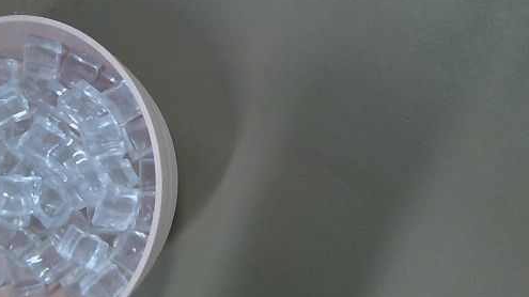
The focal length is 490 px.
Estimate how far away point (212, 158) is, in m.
0.36
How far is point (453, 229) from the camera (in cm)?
31.1
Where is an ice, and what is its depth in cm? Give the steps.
Pixel: (79, 66)
Edge pixels: (62, 62), (95, 78)
Size in pixels = √((95 − 62)² + (78 − 62)²) = 37 px
Physical size ≈ 2.4 cm
Distance from the camera = focal length × physical size ÷ size in pixels = 490 × 2.4 ÷ 37 = 31.8 cm
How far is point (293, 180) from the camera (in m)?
0.34
